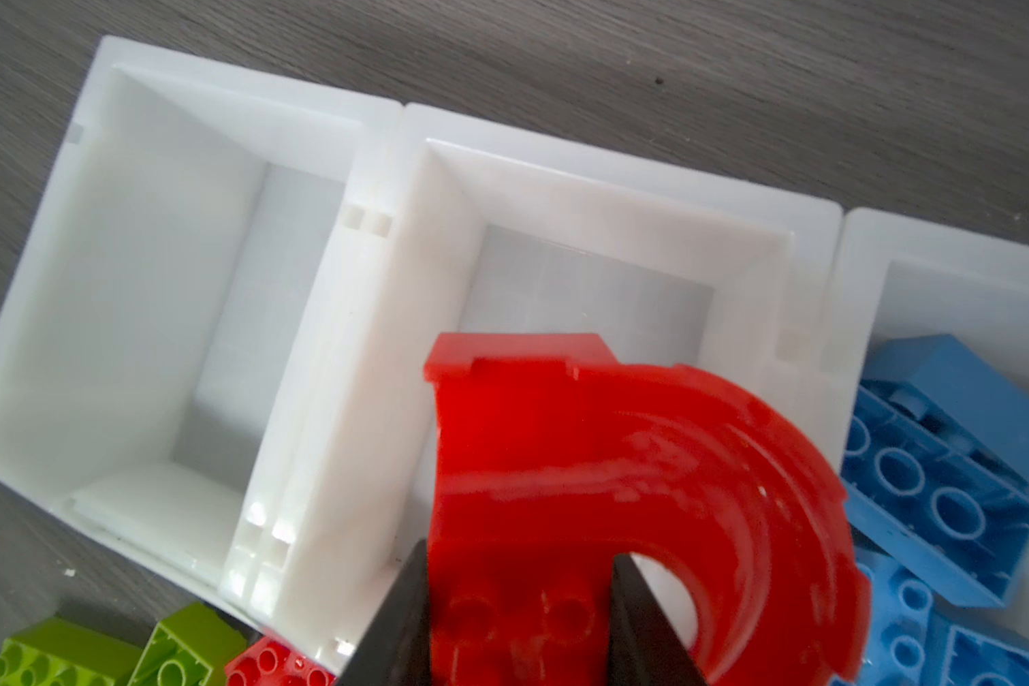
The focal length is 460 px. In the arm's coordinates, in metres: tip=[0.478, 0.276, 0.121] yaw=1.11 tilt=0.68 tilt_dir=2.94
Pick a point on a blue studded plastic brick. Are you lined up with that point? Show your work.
Blue studded plastic brick: pixel (923, 373)
Going straight down, the gripper lands at: (517, 561)
Gap right in the picture ≈ 0.113 m
Gap up in the picture ≈ 0.037 m
Picture right, in the arm's axes = (cos(yaw), sin(yaw)) = (cos(1.11), sin(1.11)) = (0.445, 0.896)
Picture up, in the arm's axes = (-sin(yaw), cos(yaw)) = (-0.896, 0.445)
Move = gap right × picture right + gap up × picture up = 0.113 × (0.445, 0.896) + 0.037 × (-0.896, 0.445) = (0.017, 0.118) m
Goal = tip + move = (0.478, 0.276) + (0.017, 0.118) = (0.495, 0.394) m
Length of the move = √(0.017² + 0.118²) = 0.119 m
Lined up (within 0.02 m)? 0.119 ≥ 0.02, so no
